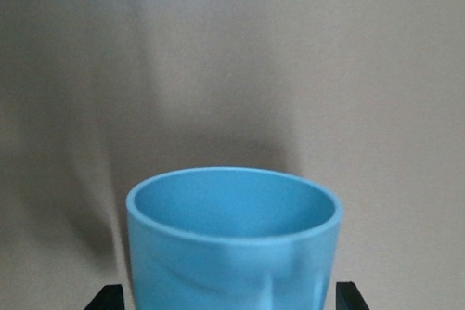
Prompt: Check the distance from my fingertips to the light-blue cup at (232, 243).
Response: 6.5 cm

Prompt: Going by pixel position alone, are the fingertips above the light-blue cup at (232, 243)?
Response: no

